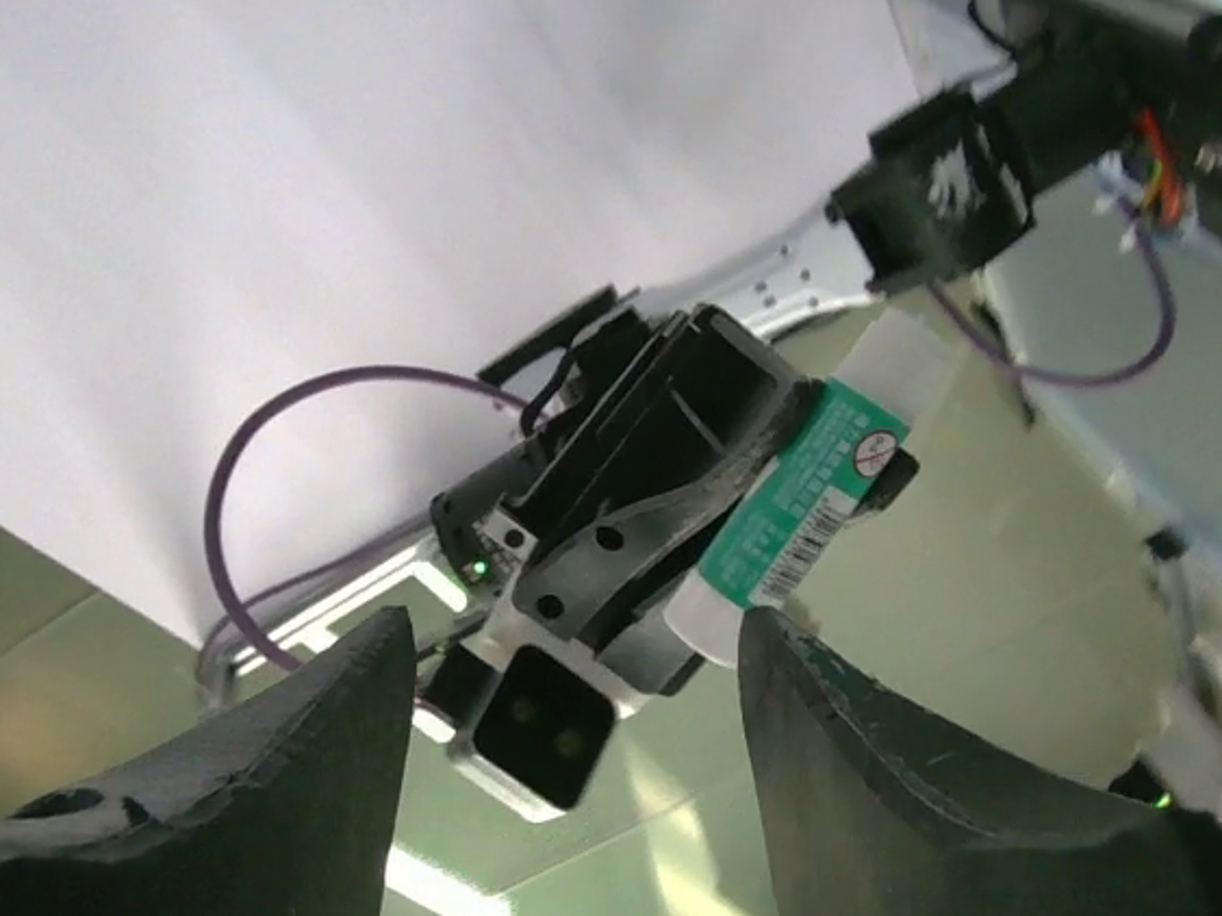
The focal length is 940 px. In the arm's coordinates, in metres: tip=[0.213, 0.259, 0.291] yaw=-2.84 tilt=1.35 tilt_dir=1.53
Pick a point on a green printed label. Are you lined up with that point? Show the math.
Green printed label: at (791, 515)
Going straight down, the gripper lands: right of the picture
Gap right in the picture: about 0.027 m (measured parallel to the ground, though from here the point appears left of the landing spot)
Gap up in the picture: about -0.040 m
Picture right, in the arm's axes = (cos(yaw), sin(yaw)) = (cos(-2.84), sin(-2.84)) = (-0.955, -0.297)
Picture up, in the arm's axes = (-sin(yaw), cos(yaw)) = (0.297, -0.955)
Move = gap right * picture right + gap up * picture up = 0.027 * (-0.955, -0.297) + (-0.040) * (0.297, -0.955) = (-0.038, 0.030) m
Target = tip + move = (0.213, 0.259) + (-0.038, 0.030) = (0.175, 0.289) m
Distance to move = sqrt((-0.038)^2 + 0.030^2) = 0.048 m
Lined up (within 0.02 m)? 0.048 >= 0.02, so no
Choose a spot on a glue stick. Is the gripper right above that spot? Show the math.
Glue stick: at (886, 385)
Going straight down, the gripper lands: right of the picture
Gap right in the picture: about 0.015 m (measured parallel to the ground, though from here the point appears left of the landing spot)
Gap up in the picture: about -0.043 m
Picture right, in the arm's axes = (cos(yaw), sin(yaw)) = (cos(-2.84), sin(-2.84)) = (-0.955, -0.297)
Picture up, in the arm's axes = (-sin(yaw), cos(yaw)) = (0.297, -0.955)
Move = gap right * picture right + gap up * picture up = 0.015 * (-0.955, -0.297) + (-0.043) * (0.297, -0.955) = (-0.027, 0.037) m
Target = tip + move = (0.213, 0.259) + (-0.027, 0.037) = (0.186, 0.296) m
Distance to move = sqrt((-0.027)^2 + 0.037^2) = 0.046 m
Lined up (within 0.02 m)? 0.046 >= 0.02, so no
